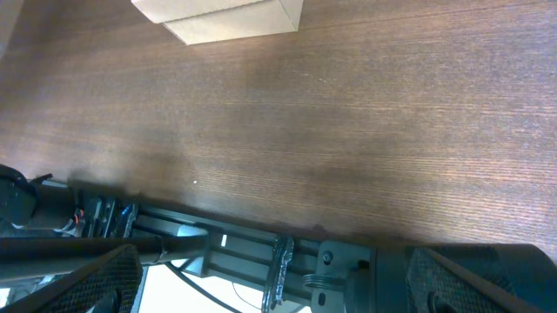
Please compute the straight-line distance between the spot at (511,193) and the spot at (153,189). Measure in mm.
They're about 412 millimetres apart.
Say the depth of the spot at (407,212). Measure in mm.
It's 262 millimetres away.
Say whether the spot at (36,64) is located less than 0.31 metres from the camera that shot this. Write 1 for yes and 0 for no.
0
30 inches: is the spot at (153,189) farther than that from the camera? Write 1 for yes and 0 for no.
0
